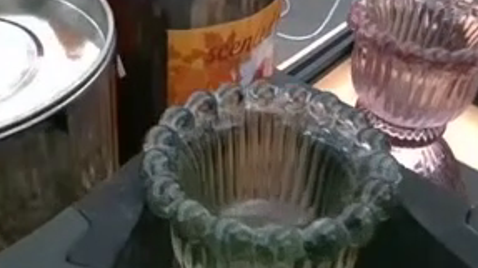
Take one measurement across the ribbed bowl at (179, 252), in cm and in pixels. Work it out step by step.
Physical size ~ 3.1 cm
Edges: (169, 224), (378, 224)
Size in the image = 378 - 169 = 209 px
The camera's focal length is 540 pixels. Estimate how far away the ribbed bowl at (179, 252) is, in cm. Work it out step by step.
Depth = focal length * physical size / size in the image = 540 * 3.1 / 209 = 8.0 cm
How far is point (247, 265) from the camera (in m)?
0.078
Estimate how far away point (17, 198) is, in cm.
10.2
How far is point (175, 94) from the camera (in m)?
0.158
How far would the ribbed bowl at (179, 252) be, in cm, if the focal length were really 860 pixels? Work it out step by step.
Depth = focal length * physical size / size in the image = 860 * 3.1 / 209 = 12.8 cm
